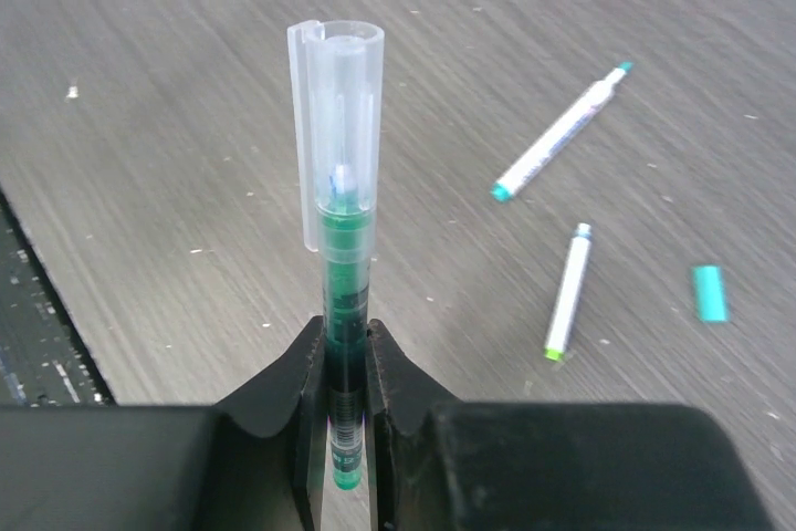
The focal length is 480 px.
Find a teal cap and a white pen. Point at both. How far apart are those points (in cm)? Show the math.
Teal cap: pixel (709, 281), depth ≈ 25.5 cm
White pen: pixel (568, 293), depth ≈ 27.5 cm
Gap across the image ≈ 6.8 cm
Depth gap = 27.5 − 25.5 = 2.0 cm
Distance = √(gap across the image² + depth gap²) = √(6.8² + 2.0²) = 7.1 cm
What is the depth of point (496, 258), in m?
0.295
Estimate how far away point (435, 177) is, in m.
0.311
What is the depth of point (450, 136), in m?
0.312
